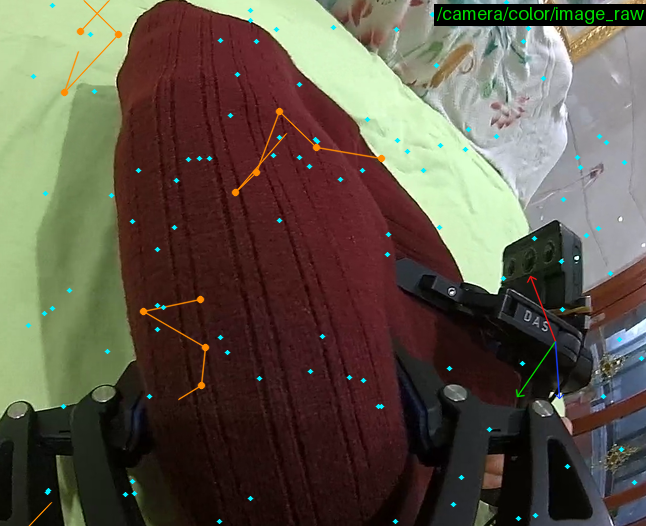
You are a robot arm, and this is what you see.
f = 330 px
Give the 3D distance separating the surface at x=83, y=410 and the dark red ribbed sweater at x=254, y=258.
Approx. 0.060 m
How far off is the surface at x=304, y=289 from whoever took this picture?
Approx. 0.075 m
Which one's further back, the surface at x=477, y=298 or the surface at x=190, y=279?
The surface at x=477, y=298
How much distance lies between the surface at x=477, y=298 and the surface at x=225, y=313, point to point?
Approx. 0.145 m
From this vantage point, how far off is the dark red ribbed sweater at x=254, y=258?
Approx. 0.074 m
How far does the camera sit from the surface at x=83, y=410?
Approx. 0.058 m
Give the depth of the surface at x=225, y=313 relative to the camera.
Approx. 0.069 m
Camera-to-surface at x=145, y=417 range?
Approx. 0.069 m
